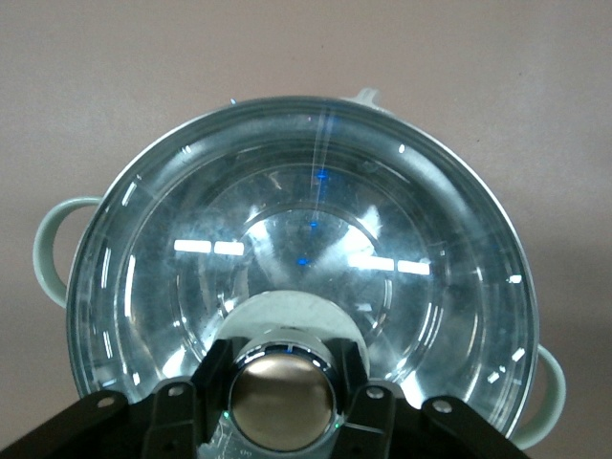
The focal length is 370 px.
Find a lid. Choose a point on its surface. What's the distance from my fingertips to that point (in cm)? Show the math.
Where the fingertips would meet: pixel (285, 373), depth ≈ 16.4 cm
Lid: pixel (323, 198), depth ≈ 20.1 cm
Forward = object depth - fingertip depth = 20.1 - 16.4 = 3.7 cm
Right of the fingertips ≈ 1.8 cm
Down from the fingertips ≈ -8.1 cm
Straight-line distance = √(forward² + right² + down²) = √(3.7² + 1.8² + (-8.1)²) = 9.1 cm
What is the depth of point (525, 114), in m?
0.300
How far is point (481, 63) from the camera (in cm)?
29.7
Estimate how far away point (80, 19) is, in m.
0.310
